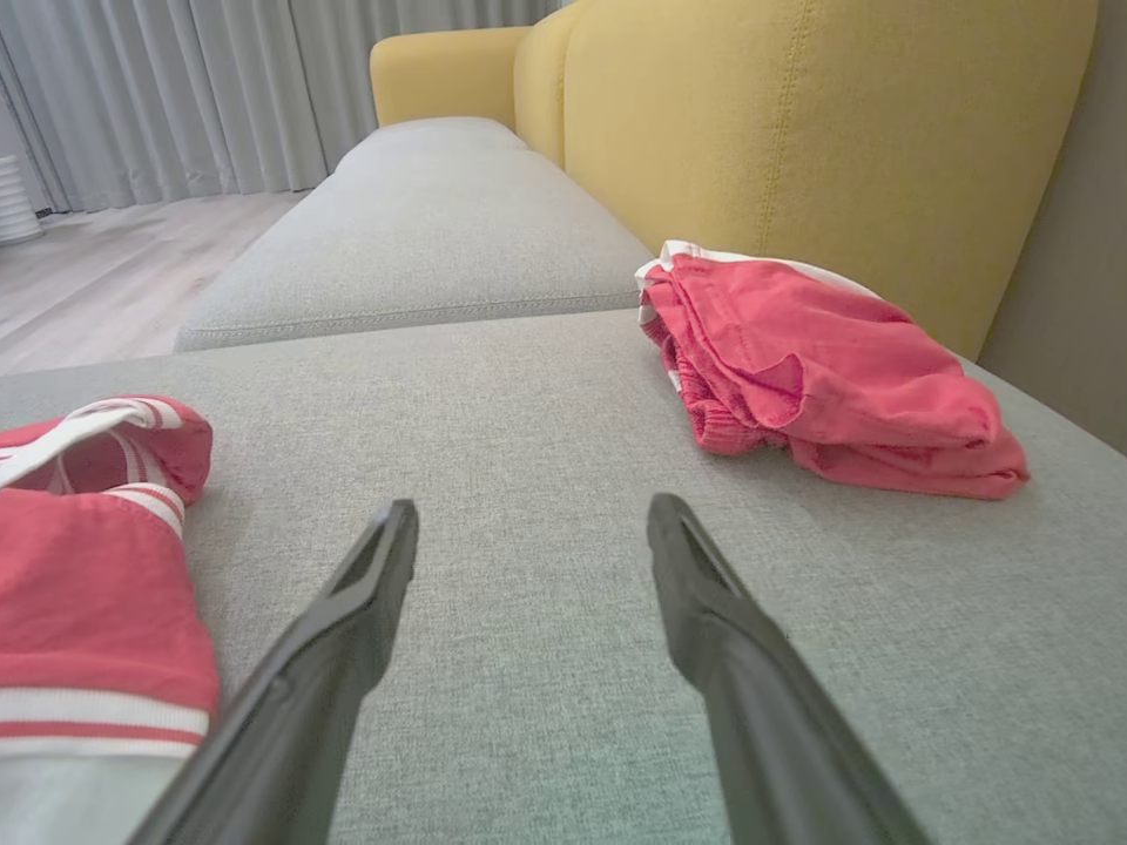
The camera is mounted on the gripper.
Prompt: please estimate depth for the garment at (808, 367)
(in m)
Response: roughly 0.212 metres

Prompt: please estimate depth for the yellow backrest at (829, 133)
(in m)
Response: roughly 0.482 metres

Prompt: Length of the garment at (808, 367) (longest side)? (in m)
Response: roughly 0.173 metres

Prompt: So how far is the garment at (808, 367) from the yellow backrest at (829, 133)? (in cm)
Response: roughly 39.8 centimetres

